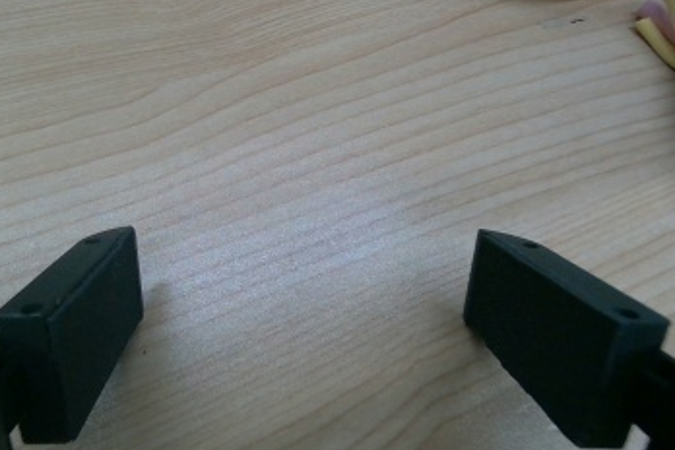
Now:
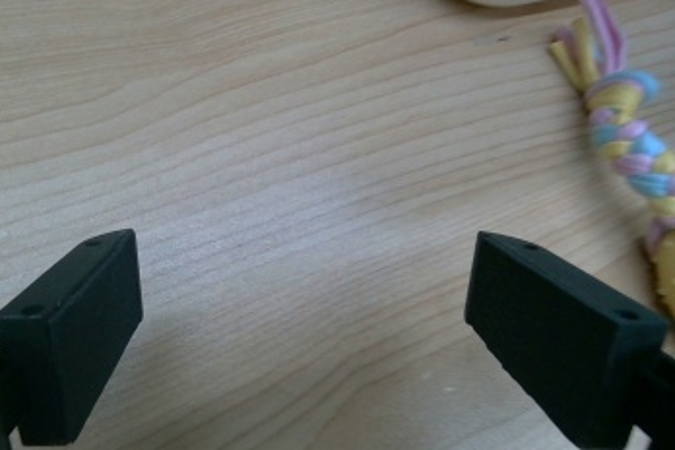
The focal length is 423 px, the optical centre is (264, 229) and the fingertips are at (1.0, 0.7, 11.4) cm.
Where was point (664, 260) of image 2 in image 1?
out of view
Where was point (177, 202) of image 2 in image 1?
[218, 208]
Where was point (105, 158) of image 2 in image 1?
[140, 162]
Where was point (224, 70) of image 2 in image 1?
[266, 67]
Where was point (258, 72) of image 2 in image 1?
[303, 68]
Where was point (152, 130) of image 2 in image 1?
[190, 132]
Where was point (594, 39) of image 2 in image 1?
out of view
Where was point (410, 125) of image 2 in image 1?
[477, 116]
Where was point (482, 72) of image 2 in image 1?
[556, 57]
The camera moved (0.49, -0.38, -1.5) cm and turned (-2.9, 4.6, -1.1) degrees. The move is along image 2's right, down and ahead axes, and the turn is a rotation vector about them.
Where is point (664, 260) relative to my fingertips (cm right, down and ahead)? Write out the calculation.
In image 1: out of view, so can't triangulate
Depth: about 12.2 cm
Right of the camera: about 11.7 cm
Down from the camera: about 0.9 cm
From the fingertips = (right, down, depth) - fingertips = (11.7, 0.9, 12.2) - (1.0, 0.7, 11.4) = (10.7, 0.2, 0.8) cm
Between the fingers? no
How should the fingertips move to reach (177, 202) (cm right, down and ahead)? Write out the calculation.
In image 1: (218, 208)
Lens distortion: small
With the camera's turn undone = (218, 208) rotated by (2.9, -4.6, 1.1) degrees = (184, 185)
Shift in y = 185 - 202 = -17 px
Pixels from centre = 185 - 229 = -44 px
Depth = (focal length * move down - pixels from centre * move ahead) / shift = (423 * (-0.38) - (-44) * (-1.5)) / (-17) = (-160.74 - 66) / (-17) = -226.74 / (-17) = 13.3 cm
Right of the camera = (x - centre x) * depth / focal length = (177 - 264) * 13.3 / 423 = -2.7 cm
Down from the camera = (y - centre y) * depth / focal length = (202 - 229) * 13.3 / 423 = -0.8 cm
From the fingertips = (right, down, depth) - fingertips = (-2.7, -0.8, 13.3) - (1.0, 0.7, 11.4) = (-3.7, -1.5, 1.9) cm
Between the fingers? no
